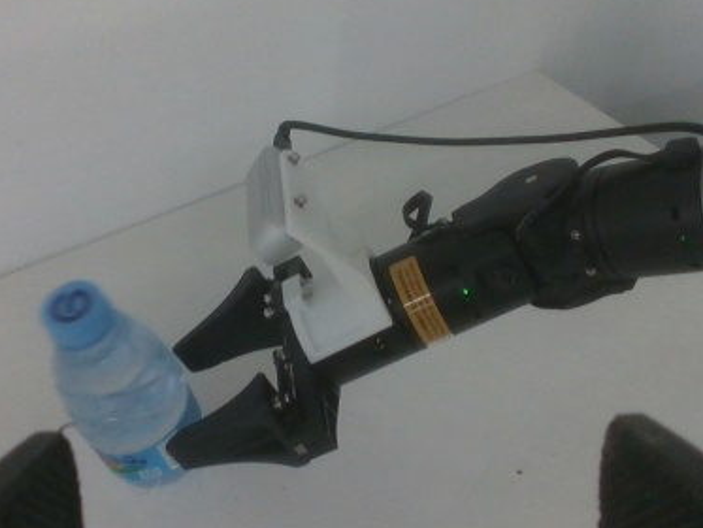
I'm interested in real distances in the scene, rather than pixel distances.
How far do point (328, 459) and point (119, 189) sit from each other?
0.899ft

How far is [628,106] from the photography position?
101.9 centimetres

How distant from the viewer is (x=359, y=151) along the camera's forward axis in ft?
2.660

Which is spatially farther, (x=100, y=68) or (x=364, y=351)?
(x=100, y=68)

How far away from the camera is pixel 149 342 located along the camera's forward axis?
1.491 feet

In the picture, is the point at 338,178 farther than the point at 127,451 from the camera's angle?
Yes

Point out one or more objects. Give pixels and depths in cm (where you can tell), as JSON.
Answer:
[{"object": "white table", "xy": [690, 361], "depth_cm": 63.6}, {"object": "water bottle", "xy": [117, 395]}]

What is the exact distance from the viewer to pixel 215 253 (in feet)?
2.294

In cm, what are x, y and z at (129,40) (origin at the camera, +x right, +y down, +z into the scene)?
(-15.5, -15.6, 59.0)

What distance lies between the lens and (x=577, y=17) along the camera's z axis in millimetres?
911

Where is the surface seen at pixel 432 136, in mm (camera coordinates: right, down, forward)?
(78, -123, 831)

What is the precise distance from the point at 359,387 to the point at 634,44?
59.0cm

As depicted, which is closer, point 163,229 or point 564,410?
point 564,410

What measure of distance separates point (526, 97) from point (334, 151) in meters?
0.222

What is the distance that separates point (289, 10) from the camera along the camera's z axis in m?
0.662

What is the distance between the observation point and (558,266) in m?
0.424

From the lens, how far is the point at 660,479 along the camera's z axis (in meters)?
0.102

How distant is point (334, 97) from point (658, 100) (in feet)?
1.392
